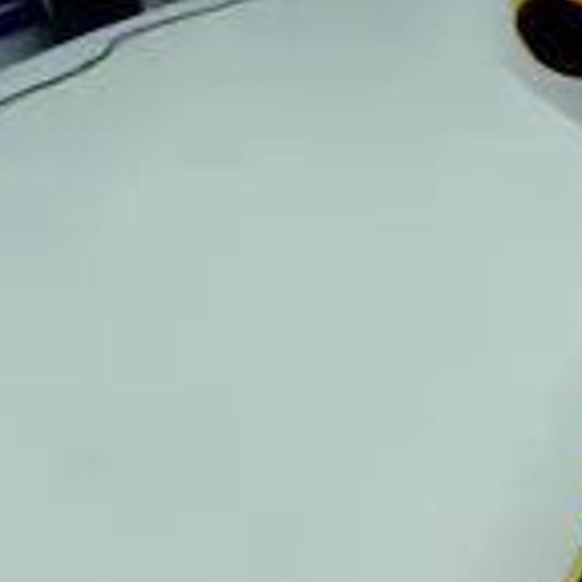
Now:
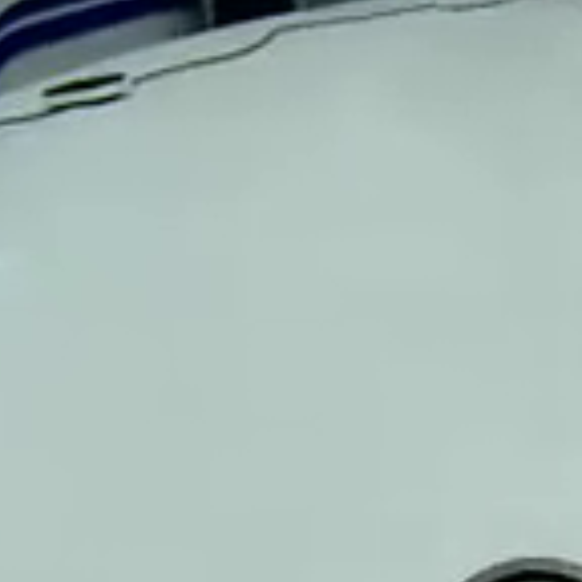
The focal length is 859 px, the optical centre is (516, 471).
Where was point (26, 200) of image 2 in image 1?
out of view
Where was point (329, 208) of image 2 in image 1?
[181, 248]
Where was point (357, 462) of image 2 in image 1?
out of view
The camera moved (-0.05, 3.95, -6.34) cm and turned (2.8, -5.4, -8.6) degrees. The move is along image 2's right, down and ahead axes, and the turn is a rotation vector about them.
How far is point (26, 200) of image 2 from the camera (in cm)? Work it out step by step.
In image 1: out of view, so can't triangulate
Depth ≈ 48.3 cm
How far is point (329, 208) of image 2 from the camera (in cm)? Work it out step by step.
In image 1: (181, 248)
Lens distortion: too large to triangulate
Depth ≈ 43.0 cm
